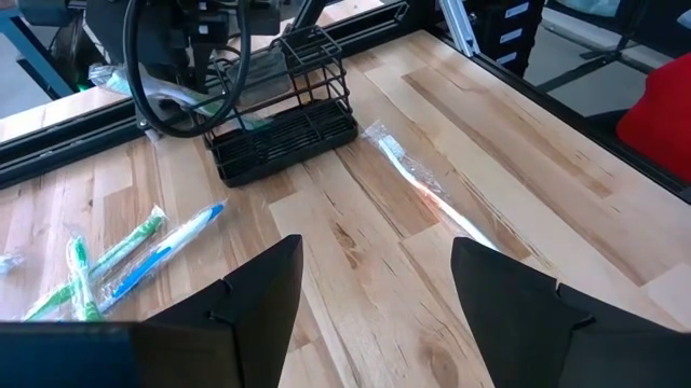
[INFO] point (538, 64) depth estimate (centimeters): 188.2
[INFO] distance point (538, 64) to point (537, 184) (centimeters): 191.9
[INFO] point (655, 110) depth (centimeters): 48.0
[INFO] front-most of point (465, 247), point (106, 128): point (465, 247)
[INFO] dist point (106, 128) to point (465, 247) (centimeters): 49.4
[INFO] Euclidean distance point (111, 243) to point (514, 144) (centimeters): 42.0
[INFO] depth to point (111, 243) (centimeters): 34.9
